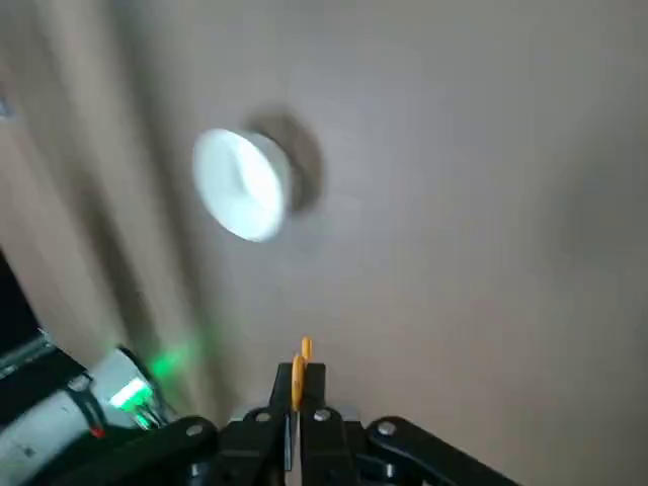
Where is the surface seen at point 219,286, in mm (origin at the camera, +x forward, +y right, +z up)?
(616, -167, -65)

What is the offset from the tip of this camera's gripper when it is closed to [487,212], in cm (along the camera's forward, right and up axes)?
(17.2, 14.4, 8.2)

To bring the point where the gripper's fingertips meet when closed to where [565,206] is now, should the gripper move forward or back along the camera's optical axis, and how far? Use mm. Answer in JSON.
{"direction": "forward", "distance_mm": 136}

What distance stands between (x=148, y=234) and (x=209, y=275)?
156 mm

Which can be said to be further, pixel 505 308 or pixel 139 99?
pixel 139 99

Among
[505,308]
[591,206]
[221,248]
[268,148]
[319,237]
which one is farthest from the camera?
[221,248]

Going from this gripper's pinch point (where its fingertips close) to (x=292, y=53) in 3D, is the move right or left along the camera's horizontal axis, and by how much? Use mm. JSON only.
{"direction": "left", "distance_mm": 24}

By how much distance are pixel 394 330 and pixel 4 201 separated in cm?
121.6

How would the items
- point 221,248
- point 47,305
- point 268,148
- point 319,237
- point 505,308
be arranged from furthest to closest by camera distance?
1. point 47,305
2. point 221,248
3. point 319,237
4. point 268,148
5. point 505,308

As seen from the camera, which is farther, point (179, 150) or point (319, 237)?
point (179, 150)

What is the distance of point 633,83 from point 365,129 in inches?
7.73

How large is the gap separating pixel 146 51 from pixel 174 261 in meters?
0.327

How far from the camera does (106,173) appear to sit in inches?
27.09

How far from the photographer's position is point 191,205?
574 mm

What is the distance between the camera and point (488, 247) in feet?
1.114

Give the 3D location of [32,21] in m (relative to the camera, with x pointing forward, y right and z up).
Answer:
(0.630, -0.472, 0.360)

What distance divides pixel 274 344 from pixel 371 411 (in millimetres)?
170

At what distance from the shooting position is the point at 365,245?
41.7cm

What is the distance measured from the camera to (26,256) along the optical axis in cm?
119.4

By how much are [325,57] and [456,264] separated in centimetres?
22.6

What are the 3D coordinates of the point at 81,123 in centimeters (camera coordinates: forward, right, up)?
(67.0, -42.0, 21.0)

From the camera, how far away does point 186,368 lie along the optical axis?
814 mm

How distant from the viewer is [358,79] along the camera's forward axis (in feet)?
1.140

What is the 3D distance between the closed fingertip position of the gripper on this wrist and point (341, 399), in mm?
425

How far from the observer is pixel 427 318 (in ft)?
1.335

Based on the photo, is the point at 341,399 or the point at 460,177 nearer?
the point at 460,177

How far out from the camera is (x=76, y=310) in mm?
1109
